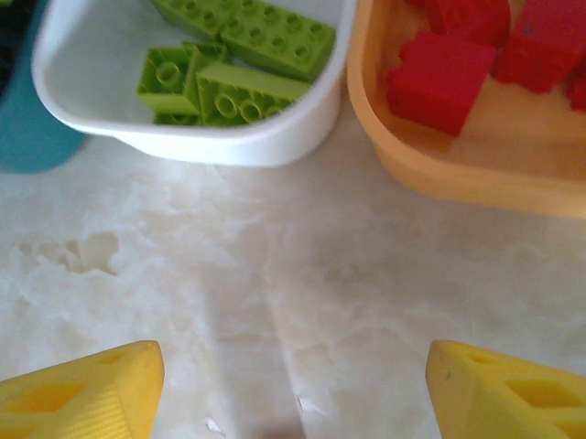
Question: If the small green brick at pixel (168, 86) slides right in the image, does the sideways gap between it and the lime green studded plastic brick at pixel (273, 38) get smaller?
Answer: Yes.

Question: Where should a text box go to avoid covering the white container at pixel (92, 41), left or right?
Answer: Right.

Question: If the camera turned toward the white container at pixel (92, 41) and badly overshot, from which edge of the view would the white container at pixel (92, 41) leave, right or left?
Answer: Right.

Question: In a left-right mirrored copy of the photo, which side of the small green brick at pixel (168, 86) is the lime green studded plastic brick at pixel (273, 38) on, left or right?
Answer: Left.

